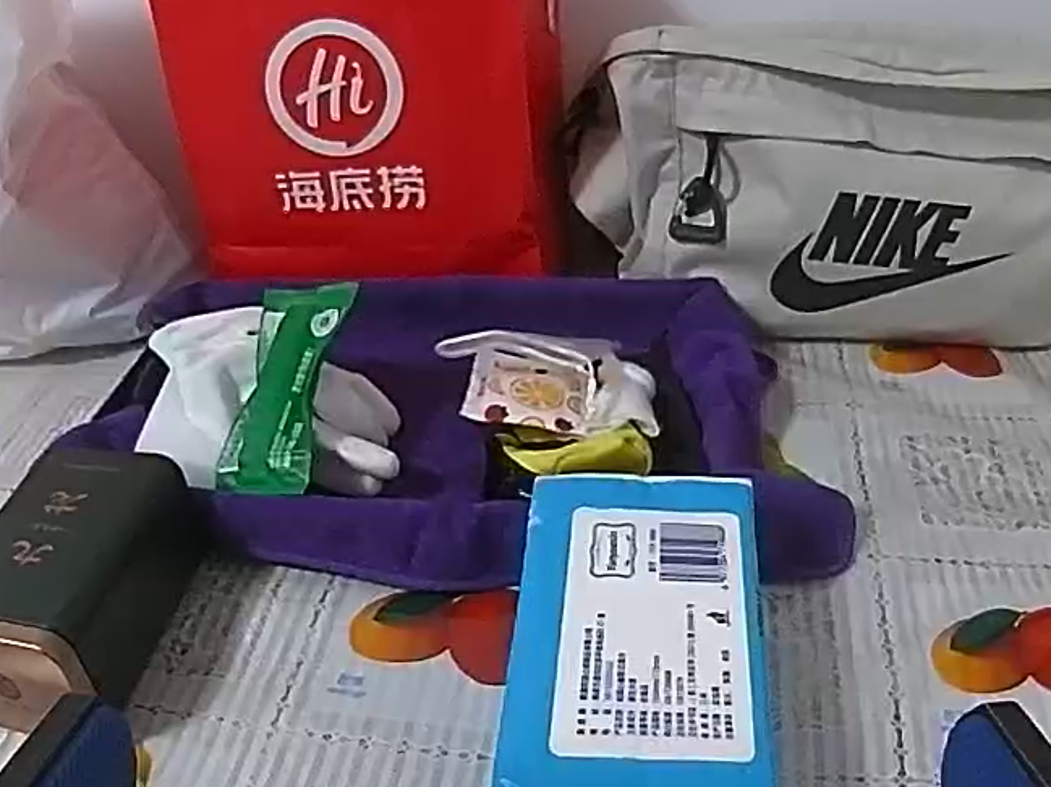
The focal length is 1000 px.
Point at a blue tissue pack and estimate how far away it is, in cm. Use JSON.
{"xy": [642, 676], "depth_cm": 32.0}
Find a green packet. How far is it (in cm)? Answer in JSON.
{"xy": [287, 386], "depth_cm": 47.4}
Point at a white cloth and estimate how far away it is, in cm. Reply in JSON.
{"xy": [195, 360], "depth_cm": 48.3}
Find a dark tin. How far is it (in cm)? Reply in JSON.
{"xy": [59, 596], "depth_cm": 35.5}
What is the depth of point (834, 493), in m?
0.440
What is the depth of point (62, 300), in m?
0.589
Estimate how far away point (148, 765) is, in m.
0.364
